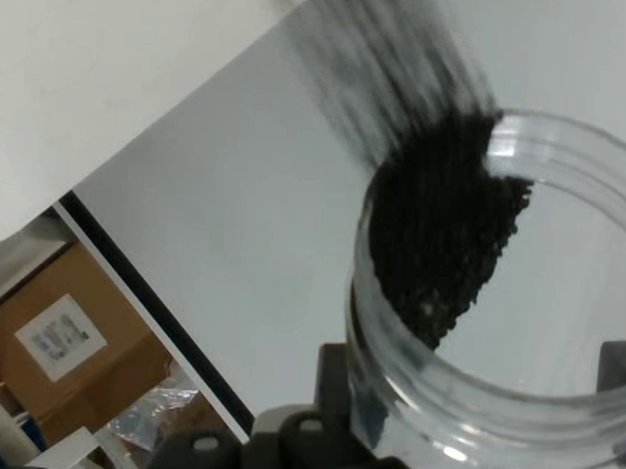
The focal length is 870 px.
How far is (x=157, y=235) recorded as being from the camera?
3.836ft

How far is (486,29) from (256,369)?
528 millimetres

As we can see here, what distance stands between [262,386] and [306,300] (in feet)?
0.451

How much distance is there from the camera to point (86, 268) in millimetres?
1336

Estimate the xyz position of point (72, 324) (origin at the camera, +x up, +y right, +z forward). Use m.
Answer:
(-0.140, -0.368, 1.349)

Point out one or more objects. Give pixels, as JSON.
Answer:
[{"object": "jar", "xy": [534, 349]}]

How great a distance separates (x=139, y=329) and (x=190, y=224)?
0.256 meters

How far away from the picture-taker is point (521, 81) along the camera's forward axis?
1041 mm

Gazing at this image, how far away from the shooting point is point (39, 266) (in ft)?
4.375

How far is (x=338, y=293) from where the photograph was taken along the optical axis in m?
1.128

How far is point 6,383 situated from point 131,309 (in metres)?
0.241

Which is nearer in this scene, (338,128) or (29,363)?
(338,128)

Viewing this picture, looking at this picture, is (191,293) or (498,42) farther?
(191,293)

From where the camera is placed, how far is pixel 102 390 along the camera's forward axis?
1.354m

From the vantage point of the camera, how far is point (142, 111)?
0.747 meters

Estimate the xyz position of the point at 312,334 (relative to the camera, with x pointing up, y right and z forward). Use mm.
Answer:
(-133, -1, 1144)

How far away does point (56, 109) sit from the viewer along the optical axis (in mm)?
627

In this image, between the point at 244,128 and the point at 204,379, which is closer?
the point at 204,379
